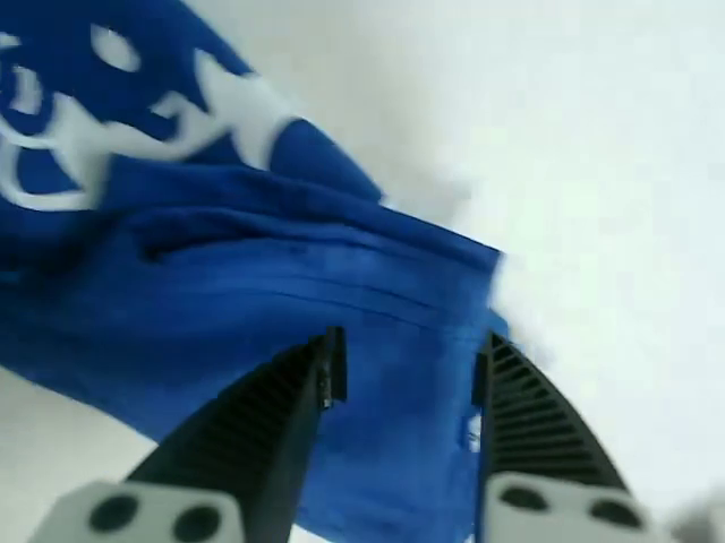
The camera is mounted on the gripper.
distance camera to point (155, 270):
13.8 cm
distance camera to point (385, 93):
15.7 cm
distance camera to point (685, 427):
19.5 cm
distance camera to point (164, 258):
13.9 cm
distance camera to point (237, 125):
14.7 cm
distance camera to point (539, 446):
8.9 cm
